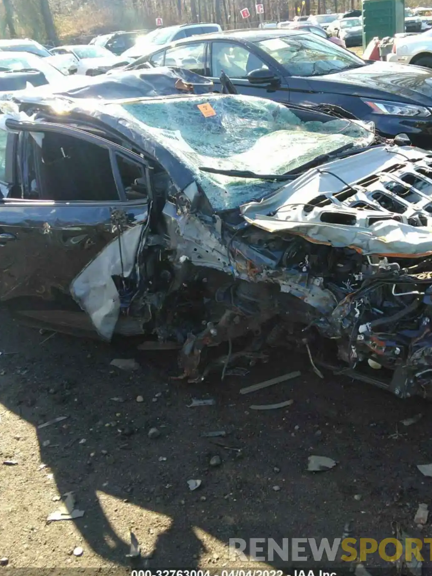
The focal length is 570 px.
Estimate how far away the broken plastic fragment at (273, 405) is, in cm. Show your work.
Endpoints: (249, 409), (293, 403)
Real size: about 26.3 cm
Size in the image = sqrt((293 - 249)^2 + (409 - 403)^2) = 44 px
Depth = focal length * real size / size in the image = 570 * 26.3 / 44 = 340.7 cm
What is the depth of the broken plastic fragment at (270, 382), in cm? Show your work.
Endpoints: (239, 393), (300, 372)
Real size: about 41.0 cm
Size in the image = sqrt((300 - 239)^2 + (393 - 372)^2) = 65 px
Depth = focal length * real size / size in the image = 570 * 41.0 / 65 = 359.5 cm
